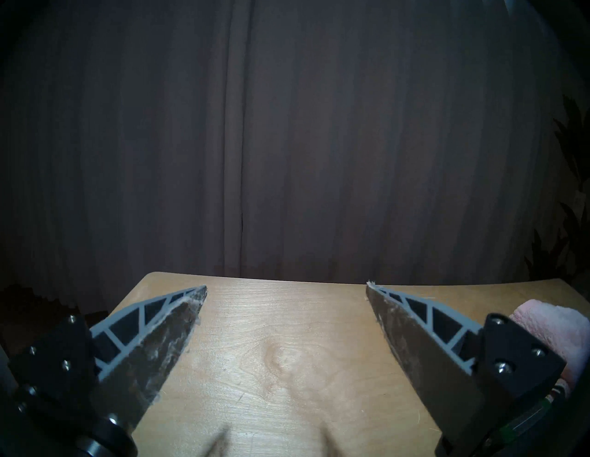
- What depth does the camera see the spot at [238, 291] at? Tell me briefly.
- The depth of the spot at [238, 291] is 16.1 in.
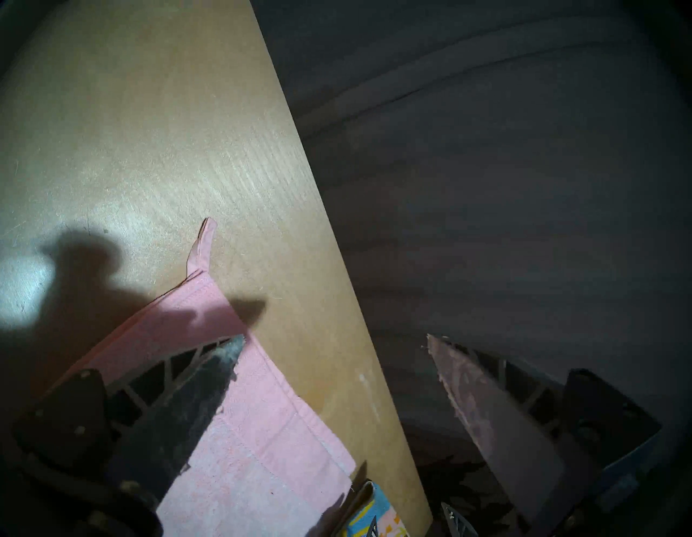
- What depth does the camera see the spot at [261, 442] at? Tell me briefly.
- The depth of the spot at [261, 442] is 8.8 in.
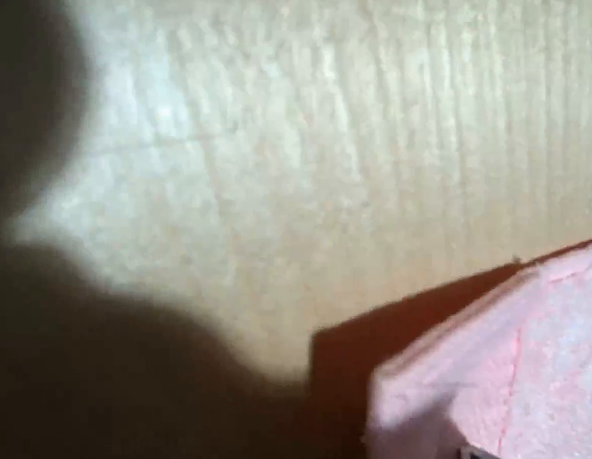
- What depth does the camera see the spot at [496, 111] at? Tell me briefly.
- The depth of the spot at [496, 111] is 3.6 in.
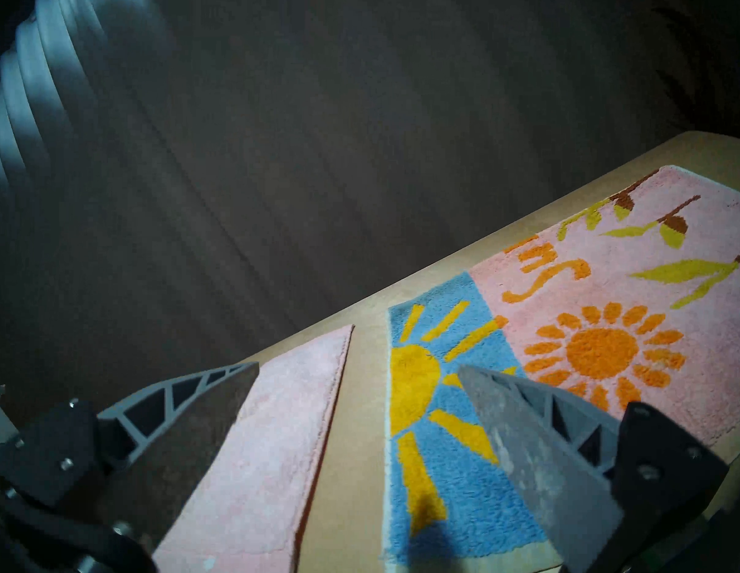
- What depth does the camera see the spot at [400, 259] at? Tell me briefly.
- The depth of the spot at [400, 259] is 40.3 in.
